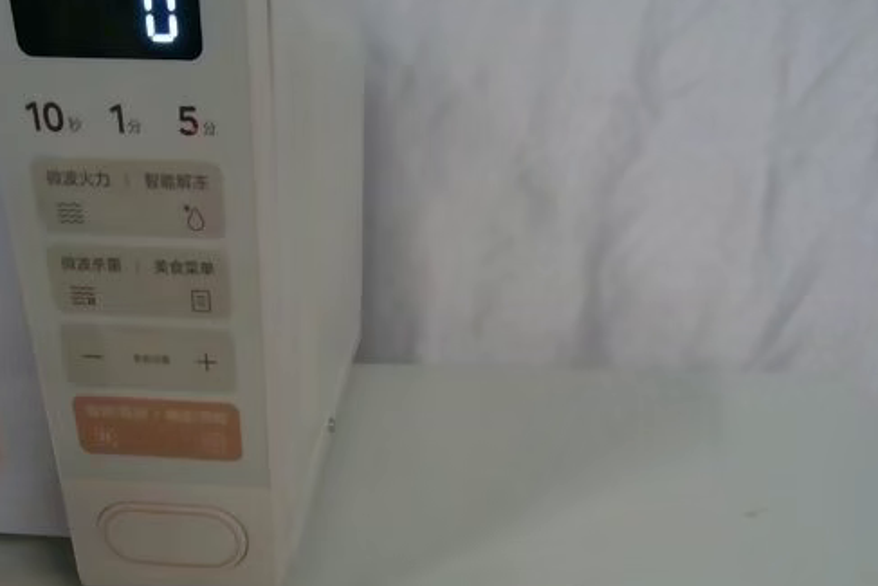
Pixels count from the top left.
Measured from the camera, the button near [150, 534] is 0.27 metres away.
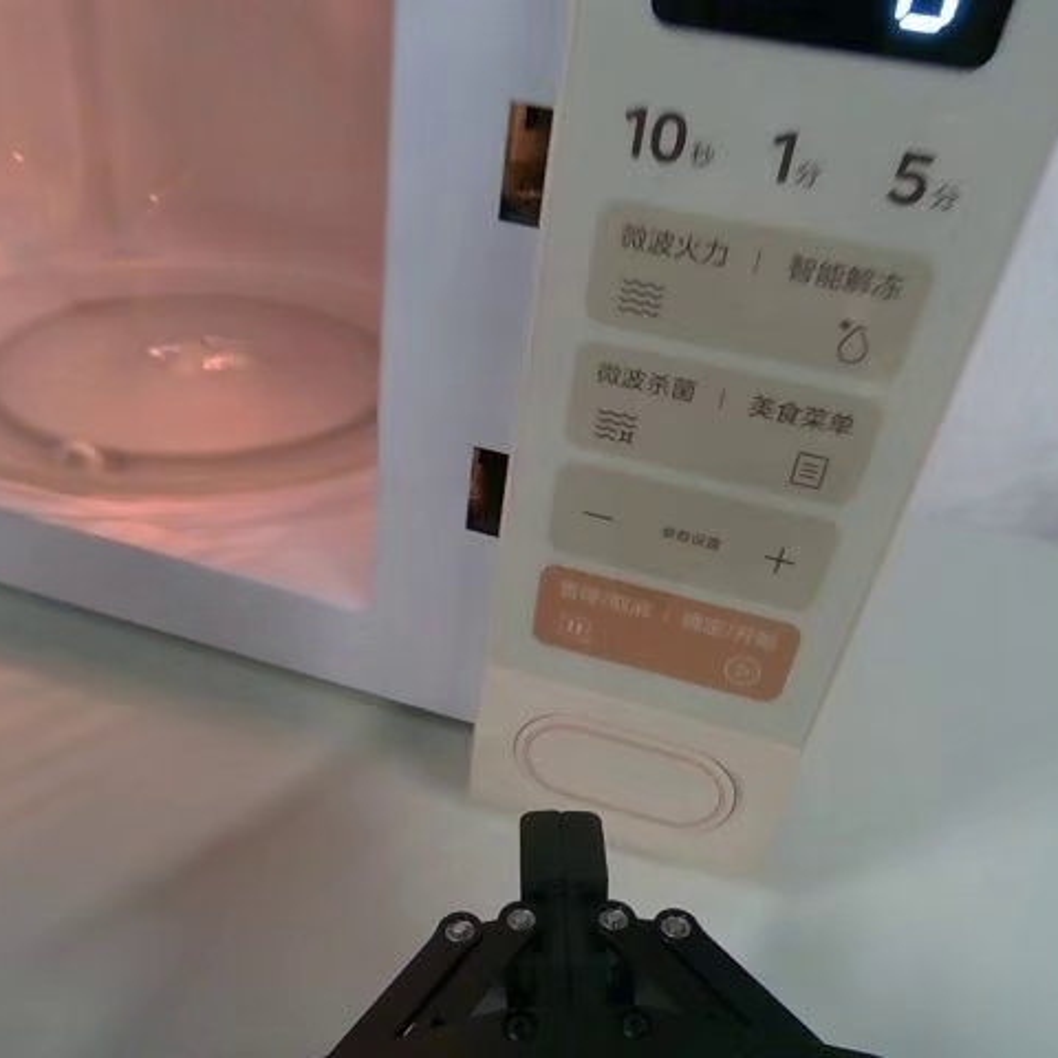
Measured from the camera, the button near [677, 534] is 0.18 metres away.
